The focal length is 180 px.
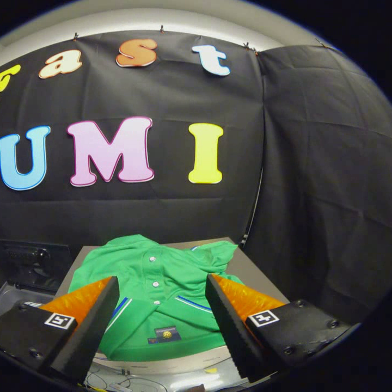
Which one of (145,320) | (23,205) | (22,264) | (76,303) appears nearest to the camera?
(76,303)

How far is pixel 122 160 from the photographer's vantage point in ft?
2.193

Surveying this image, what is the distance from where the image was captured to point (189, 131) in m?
0.728

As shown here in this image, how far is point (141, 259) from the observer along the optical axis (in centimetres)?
28.0

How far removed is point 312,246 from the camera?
615 mm

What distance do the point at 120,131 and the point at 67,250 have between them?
1.811 ft

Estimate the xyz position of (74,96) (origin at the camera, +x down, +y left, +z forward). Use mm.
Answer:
(-517, 494, 520)

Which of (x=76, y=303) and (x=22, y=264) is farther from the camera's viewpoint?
(x=22, y=264)

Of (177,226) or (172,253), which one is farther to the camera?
(177,226)

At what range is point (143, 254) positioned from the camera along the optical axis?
0.292m

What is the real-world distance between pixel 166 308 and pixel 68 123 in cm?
80.1

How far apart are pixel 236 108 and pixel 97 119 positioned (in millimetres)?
643

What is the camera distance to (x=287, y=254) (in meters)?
0.739

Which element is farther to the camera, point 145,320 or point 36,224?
point 36,224

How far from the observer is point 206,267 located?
0.281 m

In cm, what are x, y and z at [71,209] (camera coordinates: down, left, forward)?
(6.1, 51.9, 62.2)

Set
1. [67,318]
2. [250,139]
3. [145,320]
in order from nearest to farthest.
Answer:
[67,318] < [145,320] < [250,139]

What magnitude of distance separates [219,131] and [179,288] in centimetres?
74.2

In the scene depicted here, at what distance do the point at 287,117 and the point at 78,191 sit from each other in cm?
102.0

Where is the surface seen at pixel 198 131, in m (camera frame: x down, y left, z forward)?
(-0.321, -0.018, 0.741)

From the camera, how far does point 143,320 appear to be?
162 mm

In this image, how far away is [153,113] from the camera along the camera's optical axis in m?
0.665

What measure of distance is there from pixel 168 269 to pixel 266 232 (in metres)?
0.738
